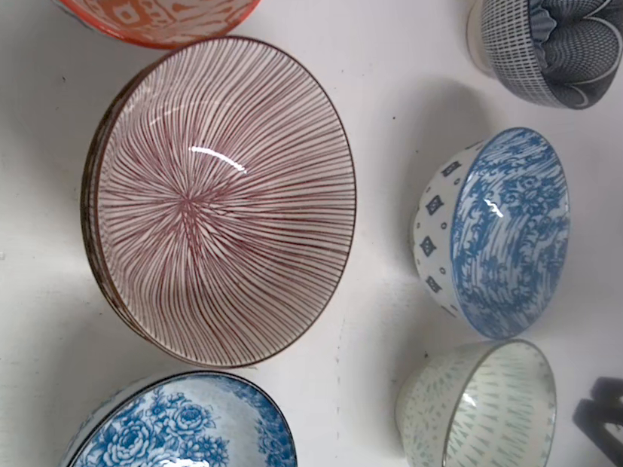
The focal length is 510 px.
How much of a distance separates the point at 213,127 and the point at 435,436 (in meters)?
0.209

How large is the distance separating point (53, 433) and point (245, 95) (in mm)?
169

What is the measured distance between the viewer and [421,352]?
15.05 inches

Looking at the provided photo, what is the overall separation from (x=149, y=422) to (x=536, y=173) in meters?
0.280

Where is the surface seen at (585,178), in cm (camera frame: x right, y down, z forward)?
(22.9, -4.2, 50.6)

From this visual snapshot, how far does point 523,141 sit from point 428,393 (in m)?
0.152

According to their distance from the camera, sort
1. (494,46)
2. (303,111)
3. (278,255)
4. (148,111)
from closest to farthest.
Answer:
(148,111) → (303,111) → (278,255) → (494,46)

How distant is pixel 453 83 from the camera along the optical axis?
0.383m

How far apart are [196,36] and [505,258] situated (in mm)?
274

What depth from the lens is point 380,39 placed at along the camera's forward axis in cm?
33.5

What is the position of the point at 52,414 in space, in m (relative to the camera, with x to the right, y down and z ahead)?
(-0.121, 0.079, 0.213)

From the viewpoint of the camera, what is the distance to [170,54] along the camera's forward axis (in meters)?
0.170

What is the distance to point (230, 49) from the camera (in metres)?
0.187

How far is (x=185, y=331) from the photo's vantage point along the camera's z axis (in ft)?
0.666

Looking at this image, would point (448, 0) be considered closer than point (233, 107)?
No

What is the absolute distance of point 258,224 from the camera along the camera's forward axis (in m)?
0.244

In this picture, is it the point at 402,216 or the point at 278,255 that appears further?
the point at 402,216

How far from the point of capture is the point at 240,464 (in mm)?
252

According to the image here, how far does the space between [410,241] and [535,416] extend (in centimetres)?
14.5

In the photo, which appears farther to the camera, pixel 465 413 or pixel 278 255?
pixel 465 413

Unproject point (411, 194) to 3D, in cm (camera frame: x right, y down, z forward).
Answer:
(6.2, -2.3, 36.4)

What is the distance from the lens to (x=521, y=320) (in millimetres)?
356

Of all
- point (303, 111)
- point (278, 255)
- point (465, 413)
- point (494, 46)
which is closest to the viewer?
point (303, 111)
